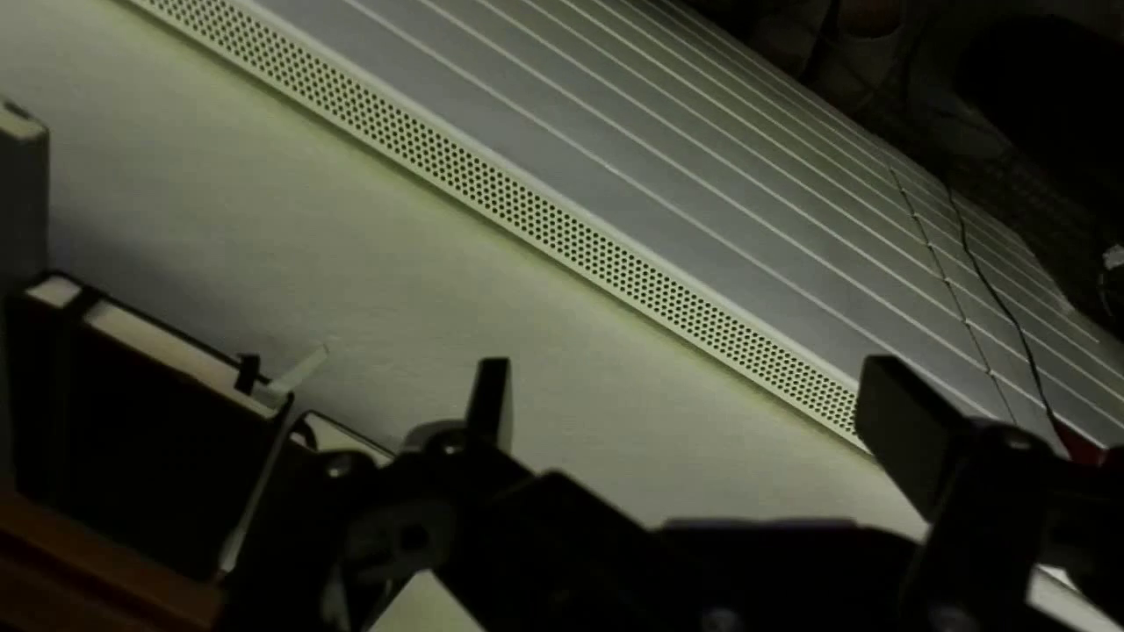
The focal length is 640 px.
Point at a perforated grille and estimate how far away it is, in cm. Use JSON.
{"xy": [692, 314], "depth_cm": 39.7}
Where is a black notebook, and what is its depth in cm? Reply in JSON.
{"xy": [146, 428], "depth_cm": 23.7}
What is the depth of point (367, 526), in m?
0.10
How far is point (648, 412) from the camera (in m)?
0.36
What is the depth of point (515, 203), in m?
0.39
